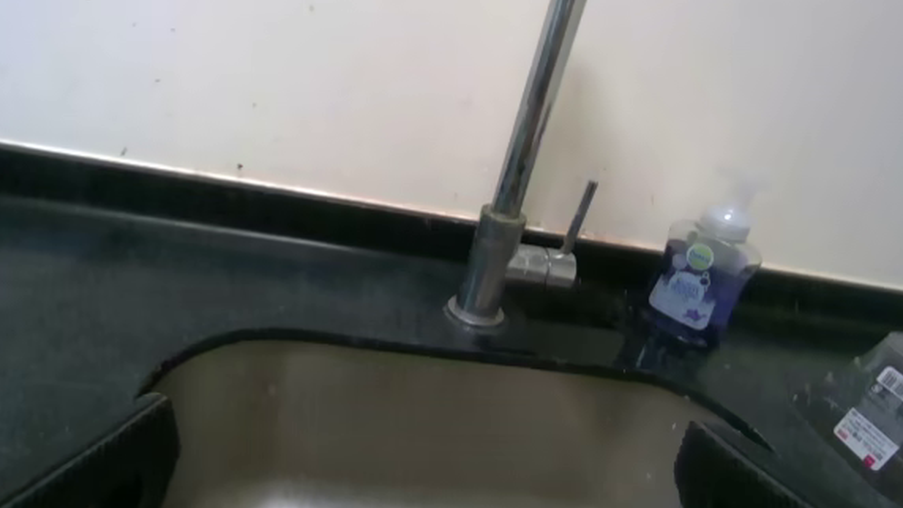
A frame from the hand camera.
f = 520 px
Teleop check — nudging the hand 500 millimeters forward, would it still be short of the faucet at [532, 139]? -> No.
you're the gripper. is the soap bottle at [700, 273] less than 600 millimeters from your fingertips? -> Yes.
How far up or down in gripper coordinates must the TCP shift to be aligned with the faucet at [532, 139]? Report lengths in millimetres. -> Down 28 millimeters.
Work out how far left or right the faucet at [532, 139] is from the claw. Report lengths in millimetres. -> Right 69 millimeters.
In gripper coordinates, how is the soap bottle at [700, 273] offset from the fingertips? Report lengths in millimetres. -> Right 225 millimeters, down 147 millimeters and forward 306 millimeters.
